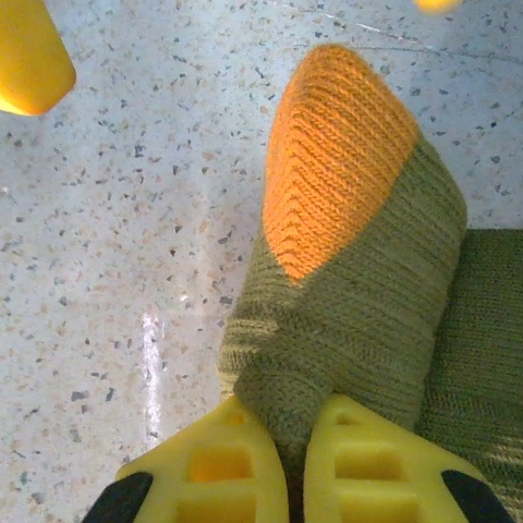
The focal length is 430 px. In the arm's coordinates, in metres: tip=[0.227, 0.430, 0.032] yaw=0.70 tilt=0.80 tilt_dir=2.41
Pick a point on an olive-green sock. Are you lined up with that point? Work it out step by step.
Olive-green sock: at (360, 316)
Going straight down, the gripper lands at: (309, 421)
Offset right in the picture: about 0.015 m
Offset up in the picture: about 0.023 m
Picture right, in the arm's axes = (cos(yaw), sin(yaw)) = (cos(0.70), sin(0.70)) = (0.765, 0.644)
Picture up, in the arm's axes = (-sin(yaw), cos(yaw)) = (-0.644, 0.765)
Move = offset right * picture right + offset up * picture up = 0.015 * (0.765, 0.644) + 0.023 * (-0.644, 0.765) = (-0.003, 0.027) m
Target = tip + move = (0.227, 0.430) + (-0.003, 0.027) = (0.224, 0.457) m
Length of the move = sqrt((-0.003)^2 + 0.027^2) = 0.027 m
Lined up (within 0.02 m)? 0.027 >= 0.02, so no
